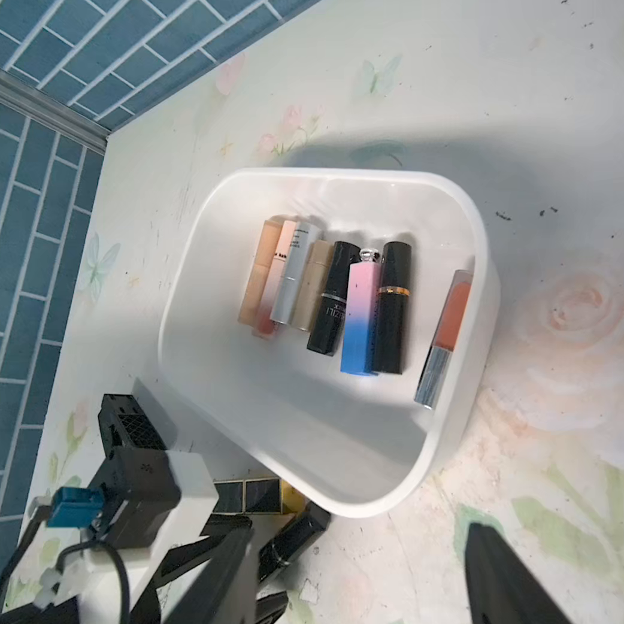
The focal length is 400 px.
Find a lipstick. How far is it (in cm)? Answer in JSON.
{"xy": [347, 252], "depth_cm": 29.3}
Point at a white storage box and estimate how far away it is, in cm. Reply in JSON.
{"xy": [342, 434], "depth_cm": 28.4}
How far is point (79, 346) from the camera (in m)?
0.562
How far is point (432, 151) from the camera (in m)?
0.290
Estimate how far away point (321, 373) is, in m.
0.307
